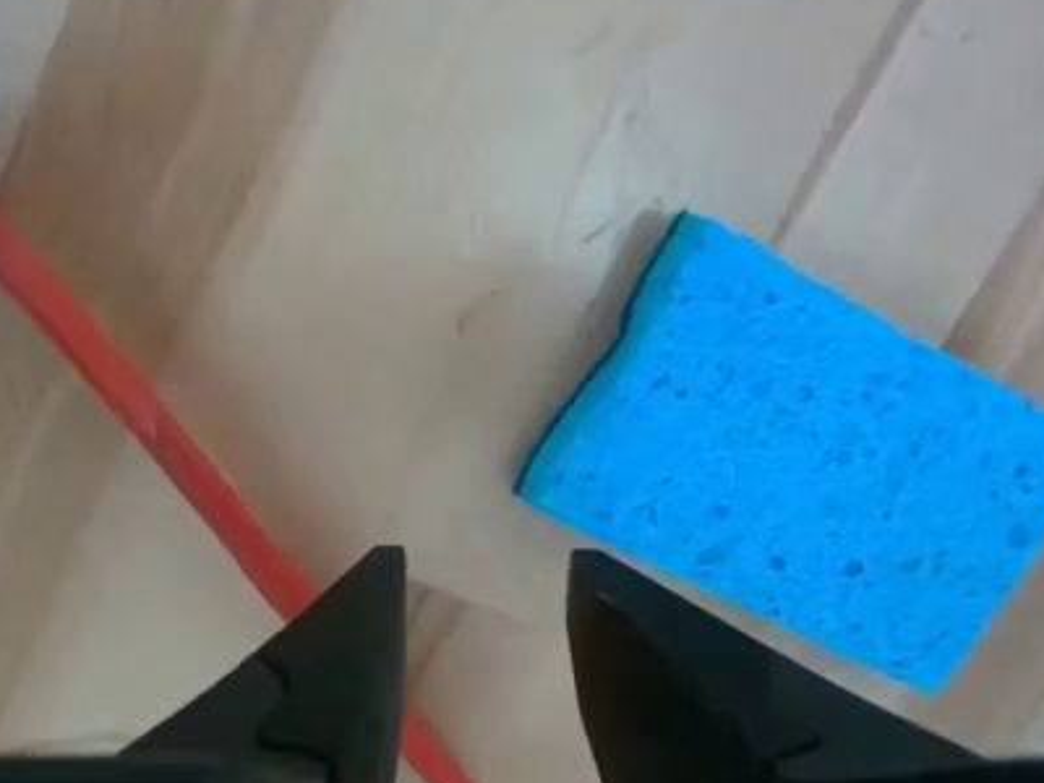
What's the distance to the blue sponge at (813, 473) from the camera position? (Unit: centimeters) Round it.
The camera is 17 cm from the blue sponge at (813, 473).

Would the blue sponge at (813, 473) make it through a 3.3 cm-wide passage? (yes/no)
no

